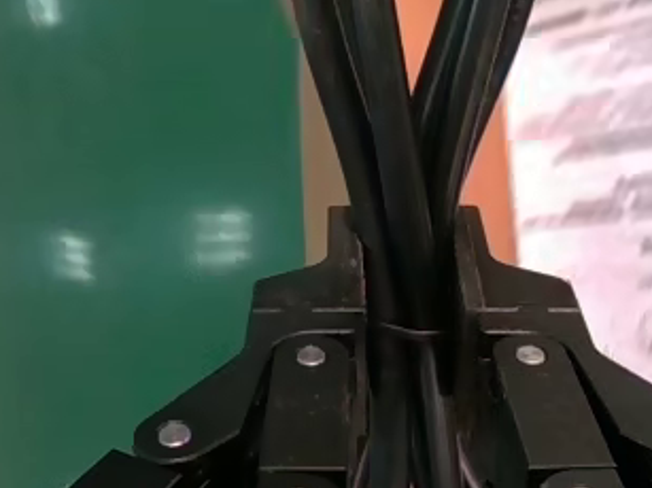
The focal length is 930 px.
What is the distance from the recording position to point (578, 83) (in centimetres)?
24.4

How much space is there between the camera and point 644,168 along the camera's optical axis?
23.8cm

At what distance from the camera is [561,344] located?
0.12 metres

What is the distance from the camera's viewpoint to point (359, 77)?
0.464ft

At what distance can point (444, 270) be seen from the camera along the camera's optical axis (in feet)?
0.49

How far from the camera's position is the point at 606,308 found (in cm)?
25.1

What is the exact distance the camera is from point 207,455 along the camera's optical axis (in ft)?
0.34

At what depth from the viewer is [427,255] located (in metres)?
0.15

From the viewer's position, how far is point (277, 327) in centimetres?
13.1

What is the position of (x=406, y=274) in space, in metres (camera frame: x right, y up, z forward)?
(0.013, -0.005, 0.147)

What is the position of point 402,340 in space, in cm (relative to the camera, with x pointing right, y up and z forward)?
(1.2, -1.5, 14.9)
